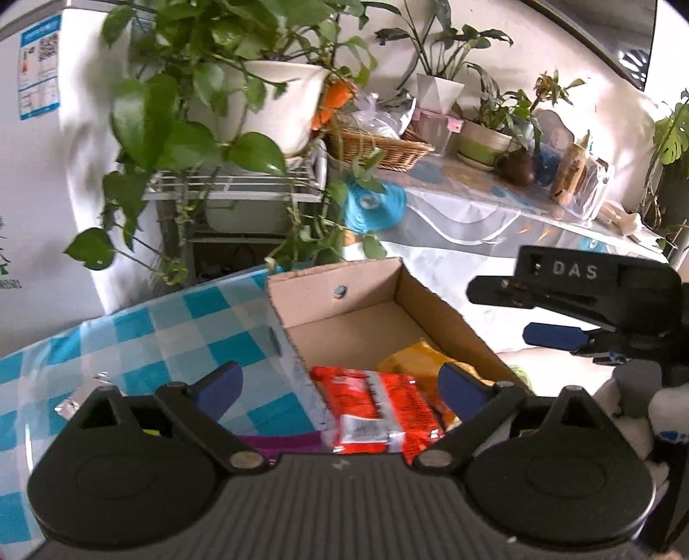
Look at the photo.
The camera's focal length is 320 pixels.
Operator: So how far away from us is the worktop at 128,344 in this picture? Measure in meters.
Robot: Roughly 0.332 m.
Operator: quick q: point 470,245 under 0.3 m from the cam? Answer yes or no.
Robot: No.
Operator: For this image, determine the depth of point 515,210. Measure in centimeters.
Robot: Roughly 51.3 cm.
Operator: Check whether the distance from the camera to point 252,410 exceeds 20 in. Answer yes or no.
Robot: No.
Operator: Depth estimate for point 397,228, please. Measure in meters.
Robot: Roughly 0.506 m.
